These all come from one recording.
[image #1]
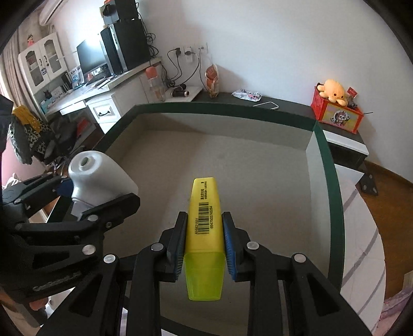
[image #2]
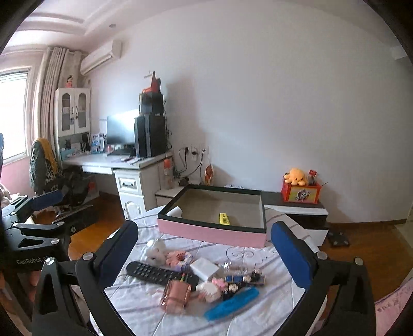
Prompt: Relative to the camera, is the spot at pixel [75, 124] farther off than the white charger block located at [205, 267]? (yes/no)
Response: Yes

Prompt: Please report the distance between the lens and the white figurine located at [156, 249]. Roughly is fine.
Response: Roughly 29 centimeters

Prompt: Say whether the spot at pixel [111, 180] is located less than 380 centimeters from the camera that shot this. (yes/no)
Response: Yes

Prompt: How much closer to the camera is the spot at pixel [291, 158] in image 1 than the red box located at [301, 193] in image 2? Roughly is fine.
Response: 93 centimeters

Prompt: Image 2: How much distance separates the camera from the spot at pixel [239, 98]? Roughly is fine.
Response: Roughly 124 centimeters

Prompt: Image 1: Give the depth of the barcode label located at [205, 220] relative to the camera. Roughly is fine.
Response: Roughly 11 centimeters

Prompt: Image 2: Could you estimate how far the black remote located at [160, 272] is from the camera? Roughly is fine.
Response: Roughly 26 centimeters

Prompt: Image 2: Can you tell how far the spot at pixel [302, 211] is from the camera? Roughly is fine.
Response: Roughly 102 centimeters

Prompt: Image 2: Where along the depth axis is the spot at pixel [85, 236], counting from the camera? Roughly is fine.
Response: Roughly 125 centimeters

